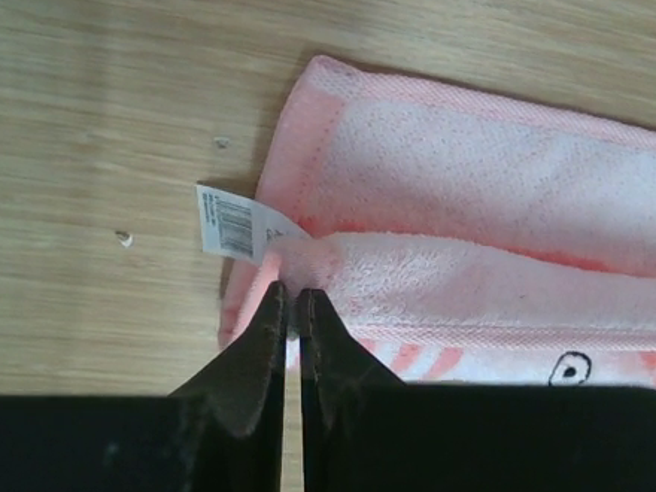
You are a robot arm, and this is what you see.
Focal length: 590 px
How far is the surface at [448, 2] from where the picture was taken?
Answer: approximately 157 mm
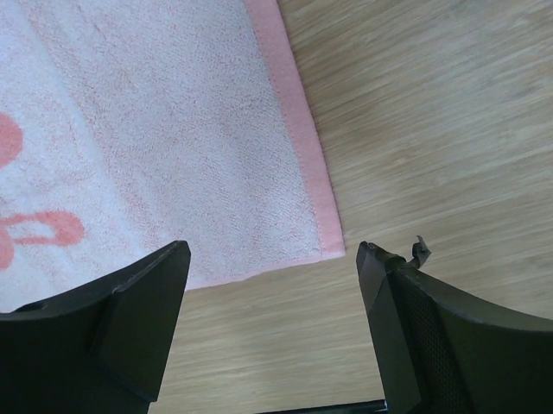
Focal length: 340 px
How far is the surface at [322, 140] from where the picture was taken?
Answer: approximately 206 mm
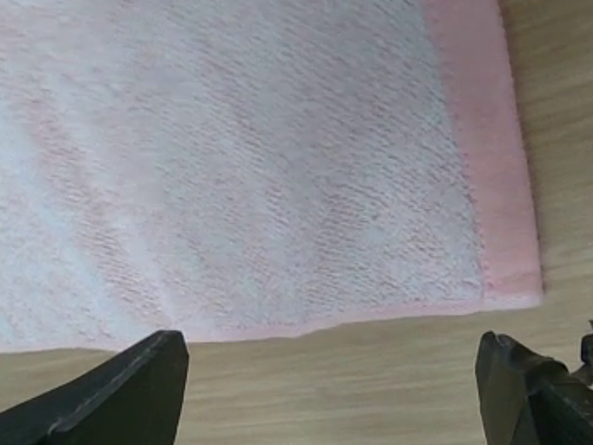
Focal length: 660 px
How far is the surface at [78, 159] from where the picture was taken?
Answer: approximately 223 mm
